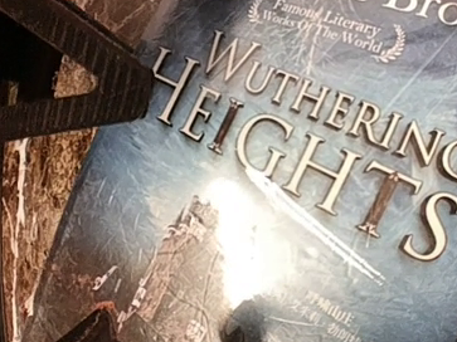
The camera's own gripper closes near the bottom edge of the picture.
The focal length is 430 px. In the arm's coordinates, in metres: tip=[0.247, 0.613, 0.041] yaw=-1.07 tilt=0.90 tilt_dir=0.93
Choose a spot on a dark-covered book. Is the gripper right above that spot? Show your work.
Dark-covered book: pixel (295, 235)
Going straight down, the gripper lands at: (305, 336)
Offset right in the image ≈ -0.003 m
Offset up in the image ≈ 0.027 m
Image right, in the arm's axes = (cos(yaw), sin(yaw)) = (cos(-1.07), sin(-1.07)) = (0.480, -0.877)
Image up, in the arm's axes = (-sin(yaw), cos(yaw)) = (0.877, 0.480)
Move = offset right · image right + offset up · image up = -0.003 · (0.480, -0.877) + 0.027 · (0.877, 0.480) = (0.022, 0.016) m
New position = tip + move = (0.247, 0.613) + (0.022, 0.016) = (0.269, 0.629) m
Distance to move = √(0.022² + 0.016²) = 0.027 m
Lined up (within 0.02 m)? 0.027 ≥ 0.02, so no
